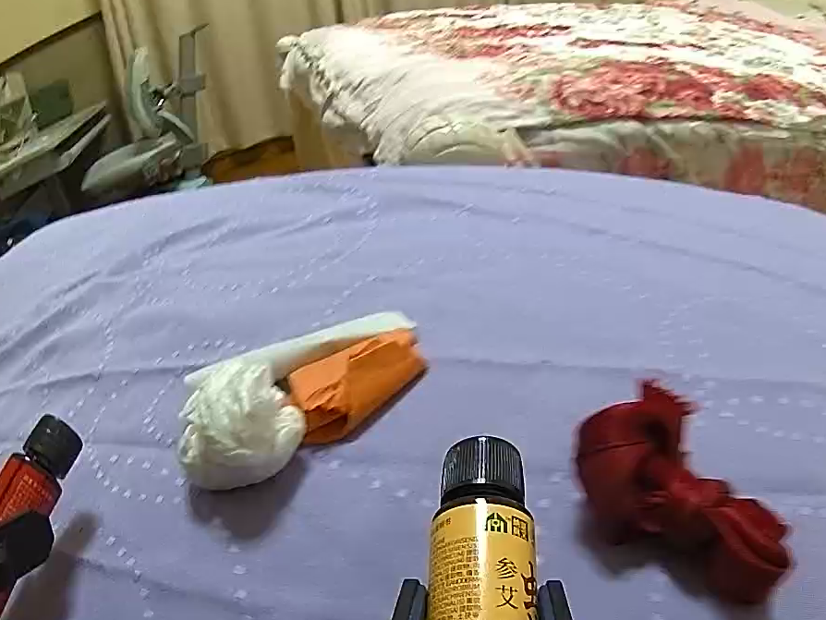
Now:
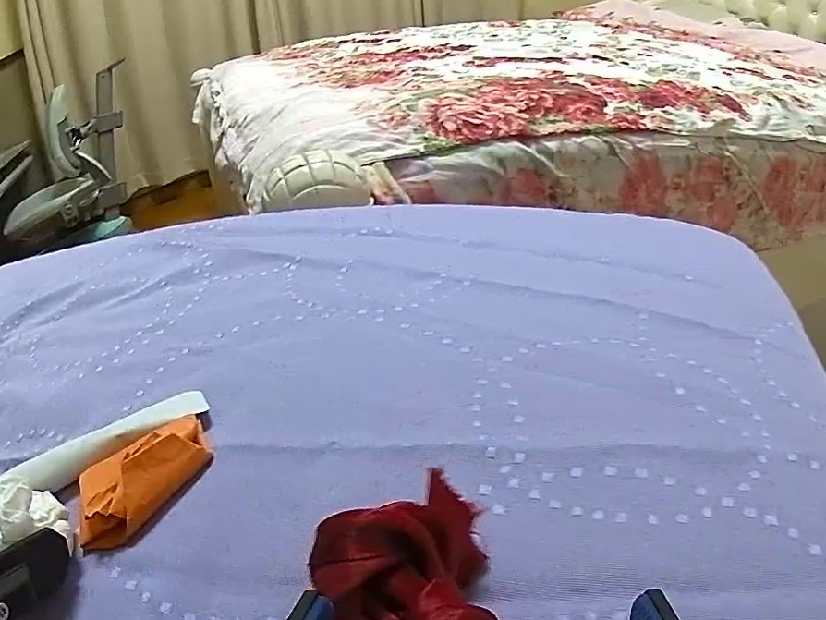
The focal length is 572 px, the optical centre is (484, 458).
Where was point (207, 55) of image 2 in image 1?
[291, 23]
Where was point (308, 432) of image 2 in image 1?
[520, 351]
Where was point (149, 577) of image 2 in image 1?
[376, 468]
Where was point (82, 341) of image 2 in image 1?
[247, 266]
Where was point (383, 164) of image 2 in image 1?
[514, 132]
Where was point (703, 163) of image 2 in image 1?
[800, 155]
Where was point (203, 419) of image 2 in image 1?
[413, 334]
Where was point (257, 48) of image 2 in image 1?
[341, 18]
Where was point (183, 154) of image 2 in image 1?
[265, 119]
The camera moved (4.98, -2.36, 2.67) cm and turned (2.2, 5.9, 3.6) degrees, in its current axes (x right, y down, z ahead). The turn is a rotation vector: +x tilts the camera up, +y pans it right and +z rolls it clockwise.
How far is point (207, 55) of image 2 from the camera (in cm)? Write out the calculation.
Same point in image 1: (291, 23)
Lens distortion: too large to triangulate
Estimated depth ≈ 185.6 cm
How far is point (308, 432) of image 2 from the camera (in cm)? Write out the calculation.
Same point in image 1: (520, 351)
Lens distortion: small
Corrected for the turn = (520, 351) rotated by (-2.2, -5.9, -3.6) degrees = (455, 373)
Parallax in x = 455 − 308 = 147 px
Pixels from centre = 455 − 484 = -29 px
Depth = (focal length × move right − pixels from centre × move ahead) / parallax = (572 × 4.98 − (-29) × 2.67) / 147 = (2848.56 − (-77.43)) / 147 = 2925.99 / 147 = 19.9 cm
